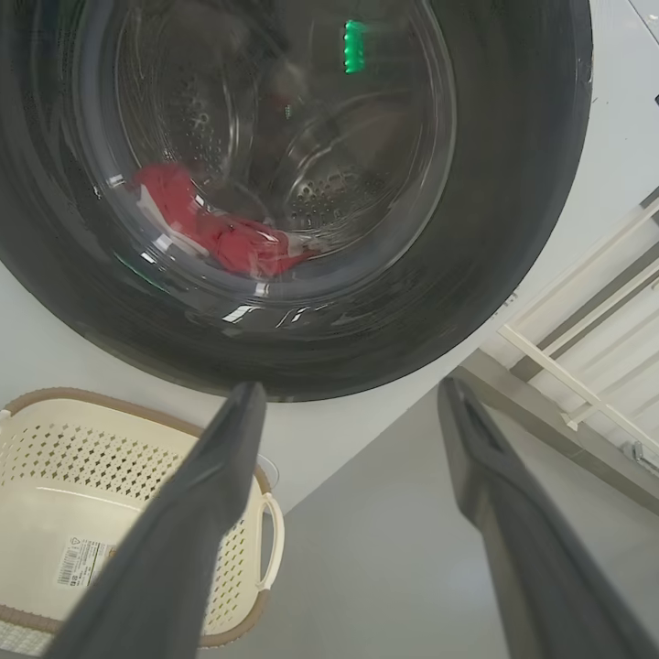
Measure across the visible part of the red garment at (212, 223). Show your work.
Actual span ≈ 16.2 cm
Edges: (136, 175), (286, 270)
Span in the image = √((286 - 136)² + (270 - 175)²) = 178 px
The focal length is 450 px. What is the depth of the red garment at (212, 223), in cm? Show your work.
Depth = focal length · actual span / span in the image = 450 · 16.2 / 178 = 41.0 cm
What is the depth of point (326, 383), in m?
0.433
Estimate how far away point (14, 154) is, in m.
0.320
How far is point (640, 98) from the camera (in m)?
0.347
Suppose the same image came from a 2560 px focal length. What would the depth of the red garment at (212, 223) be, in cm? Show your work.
Depth = focal length · actual span / span in the image = 2560 · 16.2 / 178 = 233.0 cm
